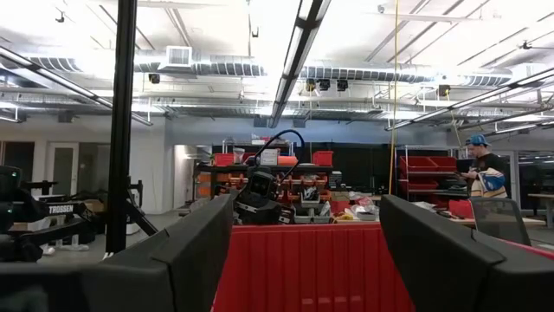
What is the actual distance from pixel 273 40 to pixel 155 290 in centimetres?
418.6

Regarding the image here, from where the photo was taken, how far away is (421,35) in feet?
12.36

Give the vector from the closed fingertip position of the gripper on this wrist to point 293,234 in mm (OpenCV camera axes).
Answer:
(17, 117, 388)

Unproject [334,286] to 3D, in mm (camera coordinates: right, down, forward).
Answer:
(97, 220, 479)

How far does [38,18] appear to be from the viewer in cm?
333.9

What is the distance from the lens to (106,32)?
3654 millimetres

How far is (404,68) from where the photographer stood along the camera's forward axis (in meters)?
4.27

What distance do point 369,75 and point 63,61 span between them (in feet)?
14.53

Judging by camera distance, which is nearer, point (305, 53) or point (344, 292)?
point (344, 292)

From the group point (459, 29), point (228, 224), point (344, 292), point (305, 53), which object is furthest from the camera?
point (459, 29)

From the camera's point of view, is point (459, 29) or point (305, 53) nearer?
point (305, 53)

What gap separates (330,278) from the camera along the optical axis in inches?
18.94

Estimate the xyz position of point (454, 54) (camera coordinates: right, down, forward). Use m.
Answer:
(2.657, -1.563, 4.204)

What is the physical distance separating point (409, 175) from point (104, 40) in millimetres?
5073

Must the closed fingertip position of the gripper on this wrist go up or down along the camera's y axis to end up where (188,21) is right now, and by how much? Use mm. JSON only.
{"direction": "up", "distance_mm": 1727}

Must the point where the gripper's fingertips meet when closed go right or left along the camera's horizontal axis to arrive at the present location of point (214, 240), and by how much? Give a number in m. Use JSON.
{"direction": "left", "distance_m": 0.030}

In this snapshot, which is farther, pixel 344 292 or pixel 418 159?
pixel 418 159

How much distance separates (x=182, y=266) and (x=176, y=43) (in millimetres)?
4509

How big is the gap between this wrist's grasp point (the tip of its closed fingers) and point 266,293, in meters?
0.42

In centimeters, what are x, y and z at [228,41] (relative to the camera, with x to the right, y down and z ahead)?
(-69.4, -164.2, 394.8)

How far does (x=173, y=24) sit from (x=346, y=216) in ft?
10.34

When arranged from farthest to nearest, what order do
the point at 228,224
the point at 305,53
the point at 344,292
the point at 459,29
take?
the point at 459,29 > the point at 305,53 > the point at 344,292 > the point at 228,224

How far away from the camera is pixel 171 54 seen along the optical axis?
3.96 m

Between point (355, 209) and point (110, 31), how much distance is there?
12.305ft

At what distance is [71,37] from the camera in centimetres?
370.9

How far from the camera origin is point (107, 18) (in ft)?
11.12

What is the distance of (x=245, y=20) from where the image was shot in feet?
11.46
